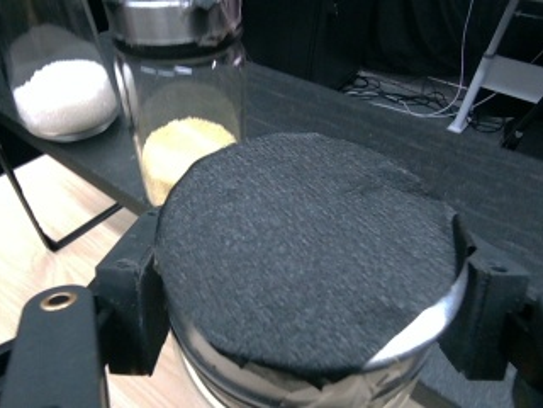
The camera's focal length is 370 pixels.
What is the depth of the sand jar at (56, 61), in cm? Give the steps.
Real size ~ 5.7 cm
Endpoints: (5, 77), (99, 49)
Size in pixels = sqrt((99 - 5)**2 + (77 - 49)**2) = 98 px
Distance = focal length * real size / size in pixels = 370 * 5.7 / 98 = 21.5 cm
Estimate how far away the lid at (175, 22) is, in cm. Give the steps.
Real size ~ 5.1 cm
Endpoints: (109, 22), (240, 22)
Size in pixels = 240 - 109 = 131 px
Distance = focal length * real size / size in pixels = 370 * 5.1 / 131 = 14.4 cm
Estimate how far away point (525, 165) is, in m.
0.247
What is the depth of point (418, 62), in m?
2.052
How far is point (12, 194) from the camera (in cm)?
52.8
